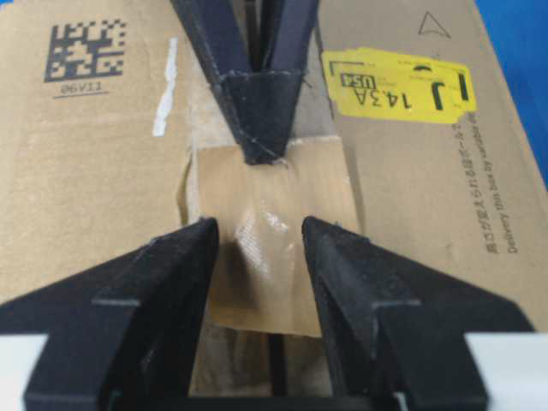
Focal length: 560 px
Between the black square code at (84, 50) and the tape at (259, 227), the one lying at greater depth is the black square code.
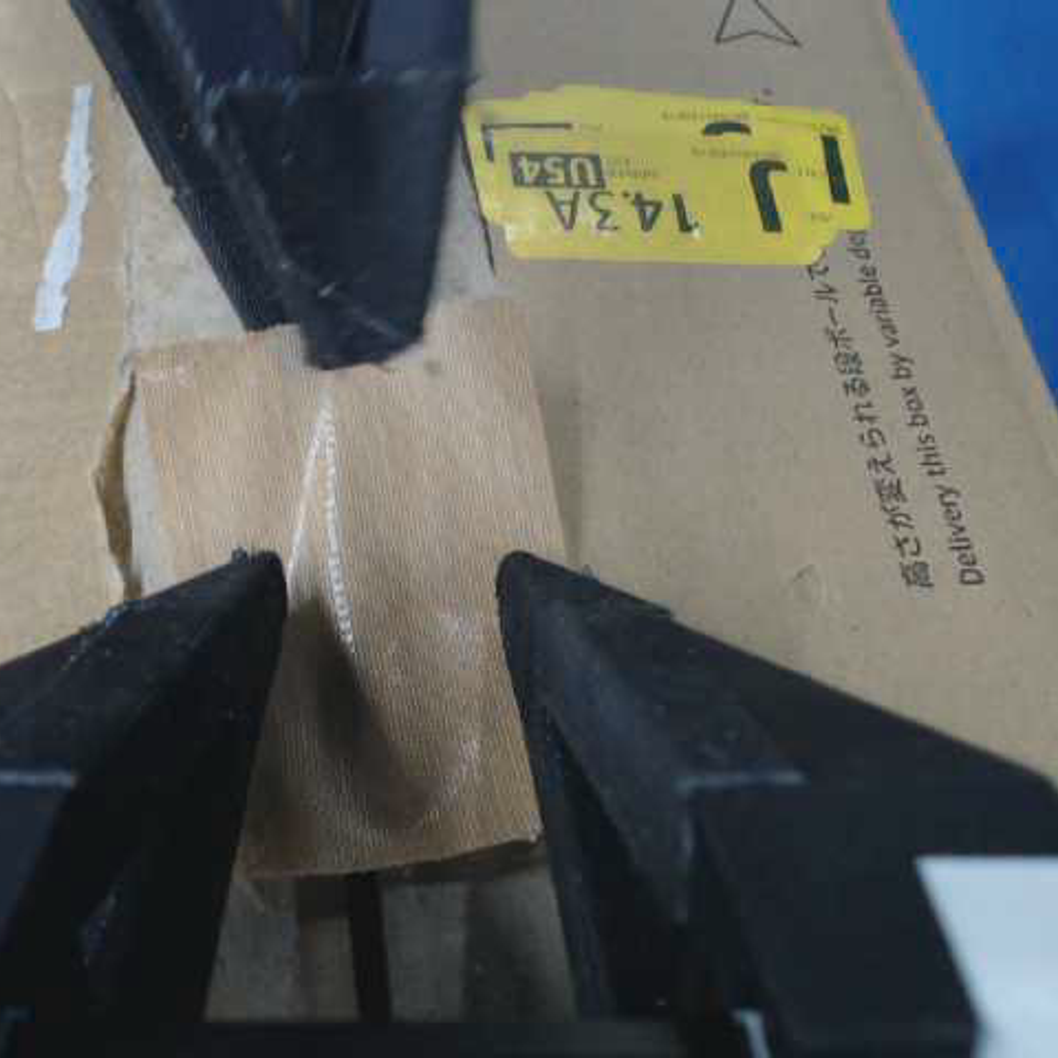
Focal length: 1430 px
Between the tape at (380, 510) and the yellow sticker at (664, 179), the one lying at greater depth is the yellow sticker.
